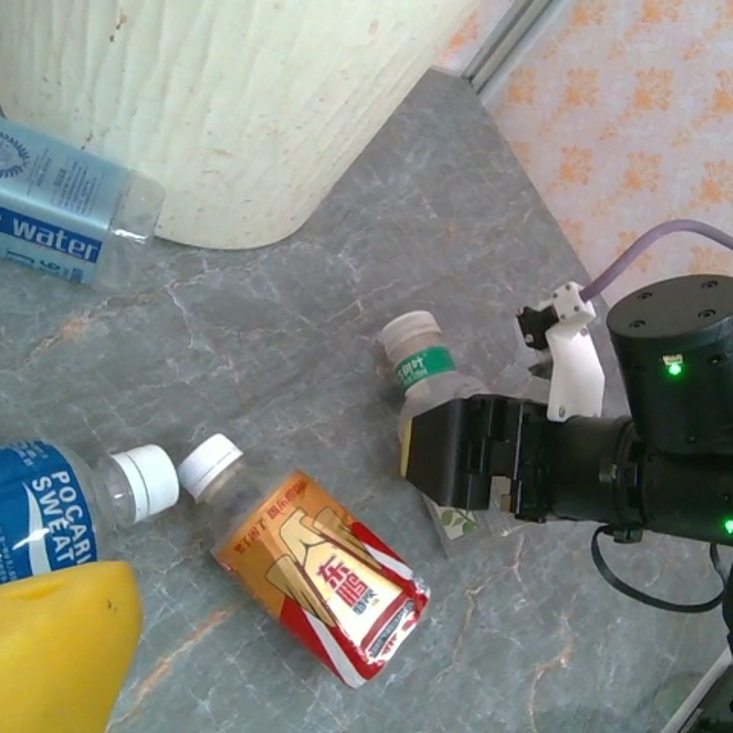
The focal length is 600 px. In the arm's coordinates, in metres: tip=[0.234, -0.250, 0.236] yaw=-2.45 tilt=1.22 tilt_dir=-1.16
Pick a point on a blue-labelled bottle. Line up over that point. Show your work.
Blue-labelled bottle: pixel (25, 510)
Where the gripper would land: below the picture
Error right in the picture ~ -0.056 m
Error up in the picture ~ 0.059 m
Picture right, in the arm's axes = (cos(yaw), sin(yaw)) = (cos(-2.45), sin(-2.45)) = (-0.770, -0.638)
Picture up, in the arm's axes = (-sin(yaw), cos(yaw)) = (0.638, -0.770)
Move = error right * picture right + error up * picture up = -0.056 * (-0.770, -0.638) + 0.059 * (0.638, -0.770) = (0.081, -0.010) m
Target = tip + move = (0.234, -0.250) + (0.081, -0.010) = (0.315, -0.260) m
Distance to move = sqrt(0.081**2 + (-0.010)**2) = 0.082 m
Lined up before the move (within 0.02 m)? 0.082 >= 0.02, so no
